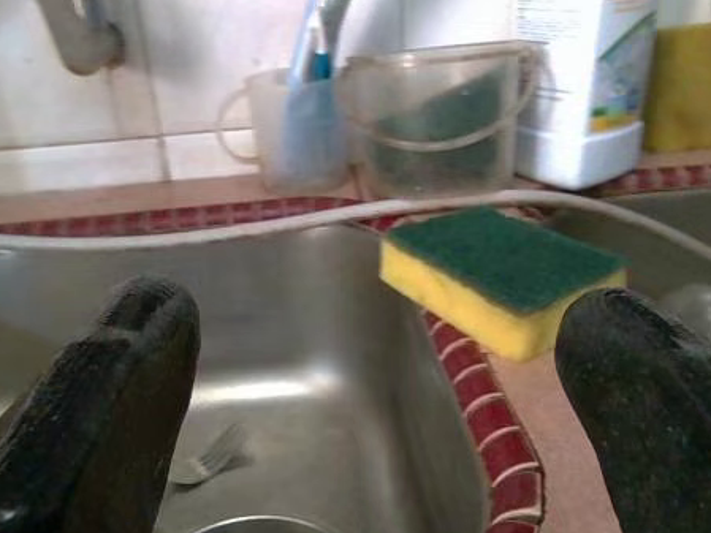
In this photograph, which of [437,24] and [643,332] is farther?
[437,24]

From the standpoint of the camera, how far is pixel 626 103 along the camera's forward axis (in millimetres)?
421

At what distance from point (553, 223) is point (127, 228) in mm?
286

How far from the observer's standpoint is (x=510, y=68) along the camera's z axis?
39.6 cm

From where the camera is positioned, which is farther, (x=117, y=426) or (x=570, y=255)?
(x=570, y=255)

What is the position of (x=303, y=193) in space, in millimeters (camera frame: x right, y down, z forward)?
(-38, -52, 453)

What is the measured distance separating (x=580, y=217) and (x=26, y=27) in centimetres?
40.7

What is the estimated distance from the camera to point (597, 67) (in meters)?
0.396

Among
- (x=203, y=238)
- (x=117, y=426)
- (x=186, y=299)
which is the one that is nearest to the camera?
(x=117, y=426)

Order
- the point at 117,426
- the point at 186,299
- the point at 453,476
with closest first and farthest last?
the point at 117,426 → the point at 186,299 → the point at 453,476

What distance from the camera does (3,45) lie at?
1.465 ft

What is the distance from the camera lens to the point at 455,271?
11.43 inches

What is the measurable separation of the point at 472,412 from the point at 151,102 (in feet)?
1.156

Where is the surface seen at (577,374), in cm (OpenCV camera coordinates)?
(3.3, 1.6, 9.7)

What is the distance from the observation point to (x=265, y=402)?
1.568 feet

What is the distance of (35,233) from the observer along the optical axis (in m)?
0.430

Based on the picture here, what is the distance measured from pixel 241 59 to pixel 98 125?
4.76 inches

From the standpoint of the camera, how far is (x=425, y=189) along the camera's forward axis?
40.3cm

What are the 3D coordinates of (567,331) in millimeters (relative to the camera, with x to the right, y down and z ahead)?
(34, 10, 102)

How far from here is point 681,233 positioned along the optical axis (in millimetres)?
463

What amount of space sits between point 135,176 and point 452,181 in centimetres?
25.4

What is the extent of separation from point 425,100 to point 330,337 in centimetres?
18.0
